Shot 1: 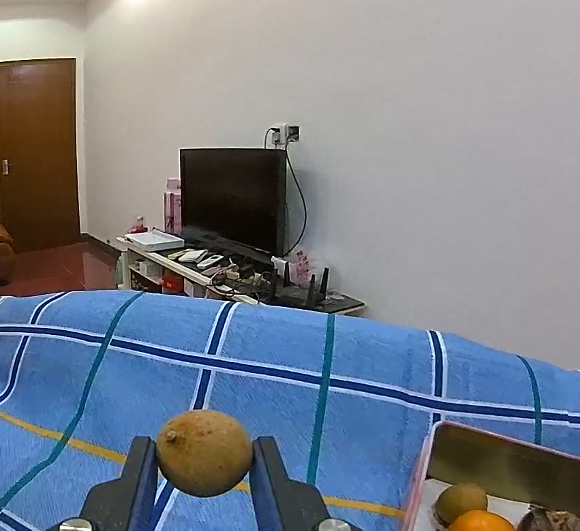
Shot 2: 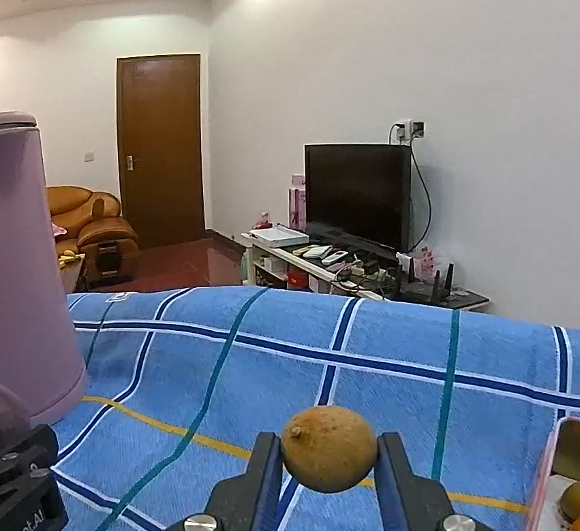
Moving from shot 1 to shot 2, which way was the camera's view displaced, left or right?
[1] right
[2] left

[2] left

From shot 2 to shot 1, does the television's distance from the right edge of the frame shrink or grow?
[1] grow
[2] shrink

[1] grow

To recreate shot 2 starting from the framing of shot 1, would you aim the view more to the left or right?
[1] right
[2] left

[2] left

